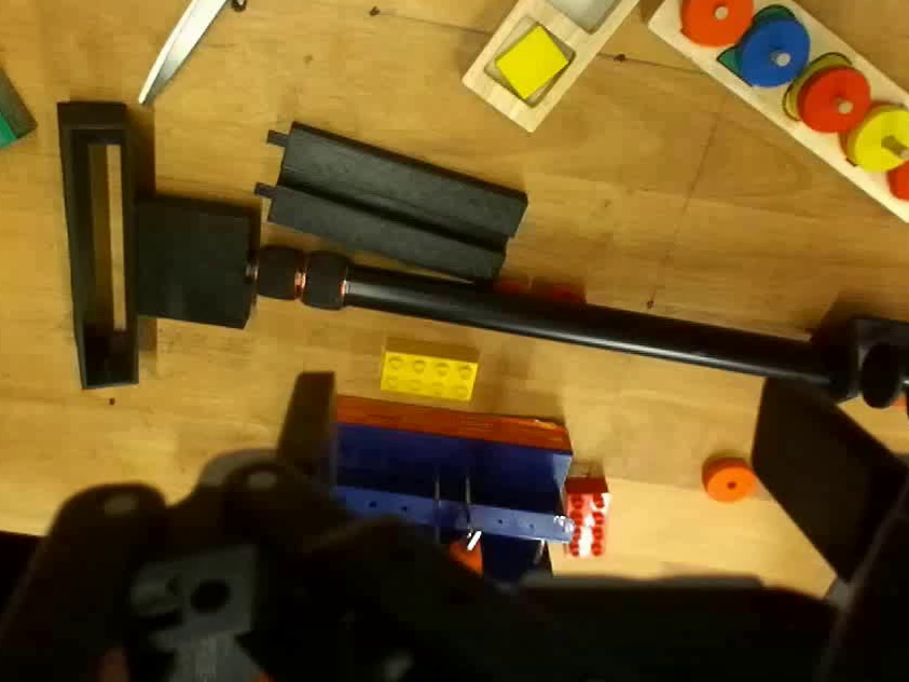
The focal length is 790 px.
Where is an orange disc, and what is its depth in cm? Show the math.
Pixel: (716, 5)
Opposite edges: (682, 10), (753, 10)
Span in the image = 753 − 682 = 71 px
Physical span ≈ 3.8 cm
Distance from the camera = focal length × physical span ÷ span in the image = 790 × 3.8 ÷ 71 = 42.3 cm
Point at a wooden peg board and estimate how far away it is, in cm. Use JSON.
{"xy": [534, 11], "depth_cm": 43.8}
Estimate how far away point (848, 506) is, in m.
0.129
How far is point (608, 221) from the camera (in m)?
0.508
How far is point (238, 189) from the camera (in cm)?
50.6
